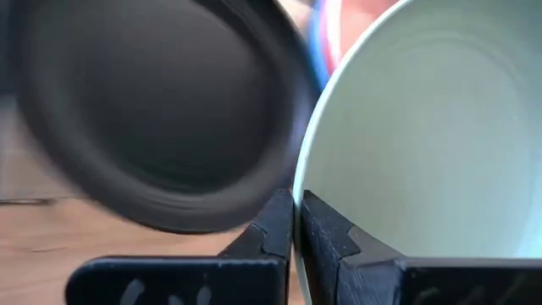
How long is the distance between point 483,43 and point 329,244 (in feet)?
0.454

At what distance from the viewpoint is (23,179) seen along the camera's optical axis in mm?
247

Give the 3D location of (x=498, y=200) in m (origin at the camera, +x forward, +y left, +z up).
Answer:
(0.159, -0.132, -0.027)

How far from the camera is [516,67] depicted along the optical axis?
144 millimetres

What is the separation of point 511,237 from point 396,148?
0.332ft

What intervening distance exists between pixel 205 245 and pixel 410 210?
0.262m

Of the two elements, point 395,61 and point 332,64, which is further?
point 332,64

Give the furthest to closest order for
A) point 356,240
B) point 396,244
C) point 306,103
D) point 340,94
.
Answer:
point 306,103, point 396,244, point 340,94, point 356,240

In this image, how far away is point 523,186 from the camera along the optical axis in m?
0.161

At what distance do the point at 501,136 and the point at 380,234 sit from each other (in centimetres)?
9.2

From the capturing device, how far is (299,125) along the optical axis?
9.92 inches

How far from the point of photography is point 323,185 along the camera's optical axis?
11.7cm

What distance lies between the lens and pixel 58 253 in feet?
0.831

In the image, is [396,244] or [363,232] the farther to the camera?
[396,244]

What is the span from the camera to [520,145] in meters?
0.157

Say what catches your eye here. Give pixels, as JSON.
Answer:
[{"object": "black plate", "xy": [153, 111]}]

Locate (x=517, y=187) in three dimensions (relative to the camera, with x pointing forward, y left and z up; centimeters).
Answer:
(16.1, -14.5, -1.9)

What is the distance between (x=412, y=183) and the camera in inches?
5.57
